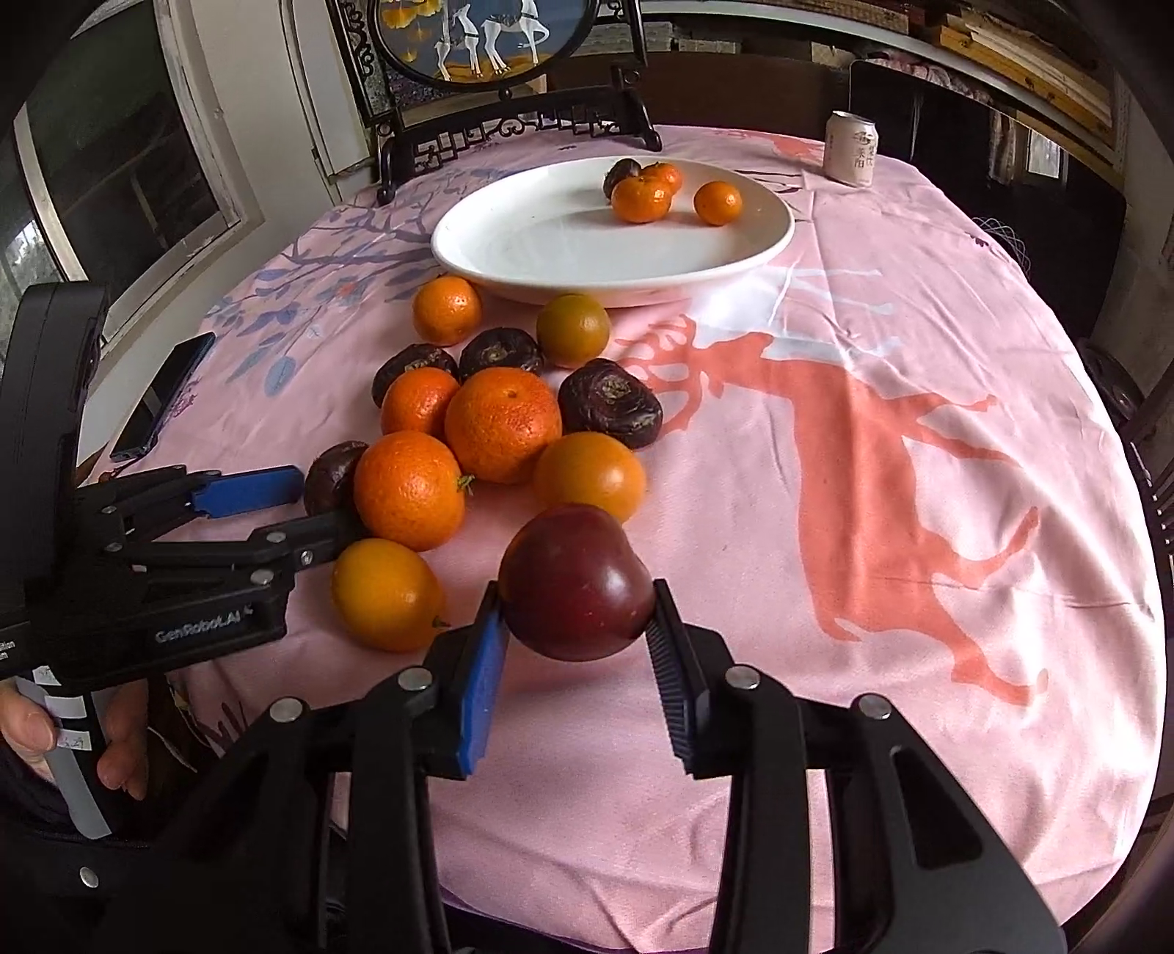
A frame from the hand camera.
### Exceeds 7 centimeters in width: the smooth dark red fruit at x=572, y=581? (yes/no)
No.

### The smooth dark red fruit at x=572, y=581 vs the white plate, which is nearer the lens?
The smooth dark red fruit.

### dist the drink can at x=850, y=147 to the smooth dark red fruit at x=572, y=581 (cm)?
55.9 centimeters.

